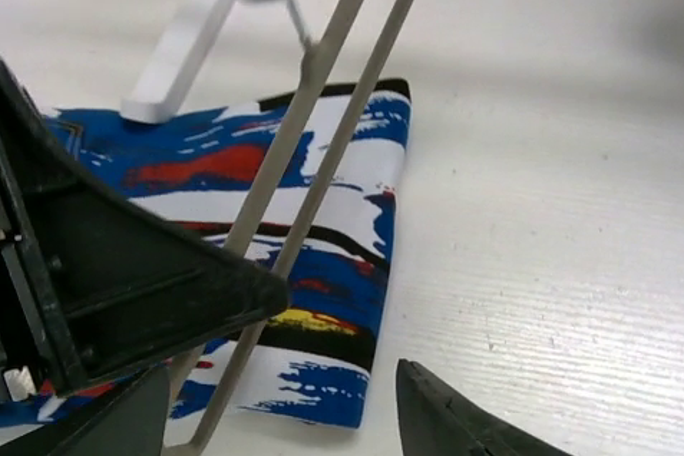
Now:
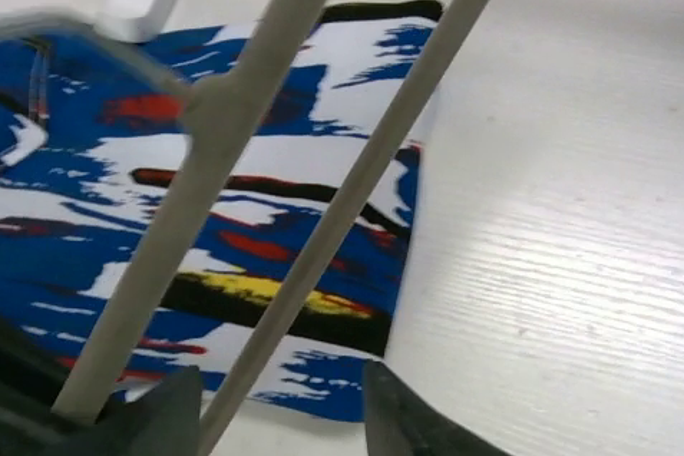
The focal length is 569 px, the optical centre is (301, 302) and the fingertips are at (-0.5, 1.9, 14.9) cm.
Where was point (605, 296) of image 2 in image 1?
[561, 312]
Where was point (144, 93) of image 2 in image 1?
[159, 162]
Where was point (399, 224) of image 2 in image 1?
[377, 255]
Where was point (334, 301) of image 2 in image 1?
[323, 319]
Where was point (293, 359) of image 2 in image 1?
[289, 369]
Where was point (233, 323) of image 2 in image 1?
[234, 340]
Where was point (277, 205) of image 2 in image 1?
[273, 244]
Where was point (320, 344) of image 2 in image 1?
[313, 356]
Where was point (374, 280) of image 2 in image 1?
[358, 302]
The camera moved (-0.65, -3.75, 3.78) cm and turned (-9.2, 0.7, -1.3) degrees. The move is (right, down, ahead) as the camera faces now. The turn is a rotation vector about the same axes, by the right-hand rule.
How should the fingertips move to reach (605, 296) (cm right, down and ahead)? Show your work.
In image 1: (561, 312)
Lens distortion: small
Corrected for the turn = (561, 312) rotated by (9.2, -0.7, 1.3) degrees = (556, 226)
Shift in y = 226 - 296 = -70 px
Pixels from centre = 226 - 302 = -76 px
Depth = (focal length * move down - pixels from centre * move ahead) / shift = (569 * (-3.75) - (-76) * 3.78) / (-70) = (-2133.75 - (-287.28)) / (-70) = -1846.47 / (-70) = 26.4 cm
Right of the camera ≈ 14.3 cm
Down from the camera ≈ -0.3 cm
Offset = (right, down, depth) - fingertips = (14.3, -0.3, 26.4) - (-0.5, 1.9, 14.9) = (14.8, -2.2, 11.5) cm
Between the fingers? no
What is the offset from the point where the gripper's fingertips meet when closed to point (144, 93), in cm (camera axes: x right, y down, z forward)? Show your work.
In image 1: (159, 162)
Lens distortion: small
Corrected for the turn = (159, 162) rotated by (9.2, -0.7, 1.3) degrees = (148, 56)
Shift in y = 56 - 93 = -37 px
Pixels from centre = 56 - 302 = -246 px
Depth = (focal length * move down - pixels from centre * move ahead) / shift = (569 * (-3.75) - (-246) * 3.78) / (-37) = (-2133.75 - (-929.88)) / (-37) = -1203.87 / (-37) = 32.5 cm
Right of the camera = (x - centre x) * depth / focal length = (144 - 301) * 32.5 / 569 = -9.0 cm
Down from the camera = (y - centre y) * depth / focal length = (93 - 302) * 32.5 / 569 = -11.9 cm
Offset = (right, down, depth) - fingertips = (-9.0, -11.9, 32.5) - (-0.5, 1.9, 14.9) = (-8.5, -13.8, 17.6) cm
Between the fingers? no
